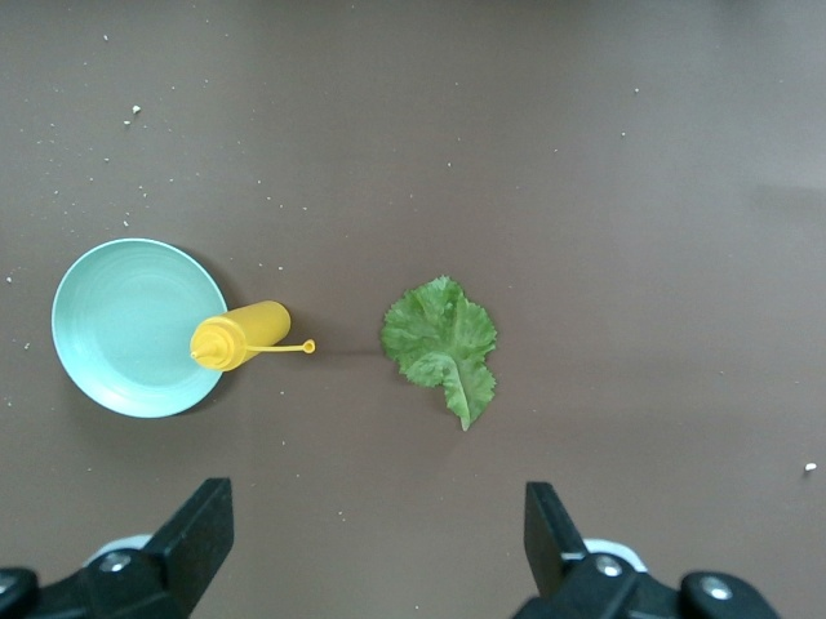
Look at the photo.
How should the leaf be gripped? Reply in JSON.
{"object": "leaf", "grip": "gentle pinch near the stem", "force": "low", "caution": "avoid tearing or crushing it"}

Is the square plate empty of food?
The plate is round, not square, and holds no food.

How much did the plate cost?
Can't tell from the photo.

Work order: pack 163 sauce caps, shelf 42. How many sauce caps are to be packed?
163 sauce caps

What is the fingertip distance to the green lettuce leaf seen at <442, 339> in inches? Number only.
15.3

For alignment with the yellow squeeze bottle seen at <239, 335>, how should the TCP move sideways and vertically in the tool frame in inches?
5.3 left and 0.4 up

